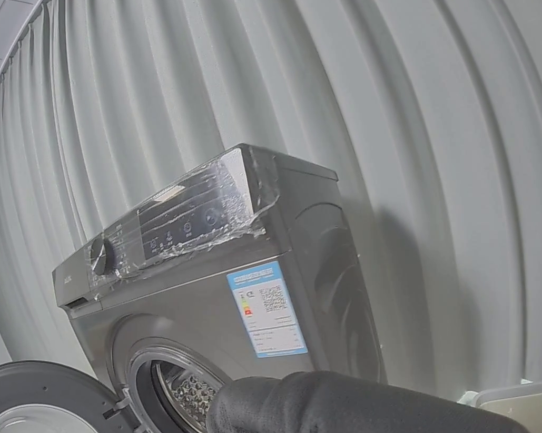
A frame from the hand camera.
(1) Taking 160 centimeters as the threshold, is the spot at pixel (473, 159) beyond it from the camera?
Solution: No.
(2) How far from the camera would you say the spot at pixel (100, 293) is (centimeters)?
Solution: 44
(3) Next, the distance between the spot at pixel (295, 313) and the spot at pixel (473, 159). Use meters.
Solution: 0.68
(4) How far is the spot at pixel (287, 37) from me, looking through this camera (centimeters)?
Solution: 81
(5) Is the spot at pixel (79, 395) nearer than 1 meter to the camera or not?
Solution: Yes.
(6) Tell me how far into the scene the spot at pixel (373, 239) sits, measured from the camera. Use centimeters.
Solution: 79
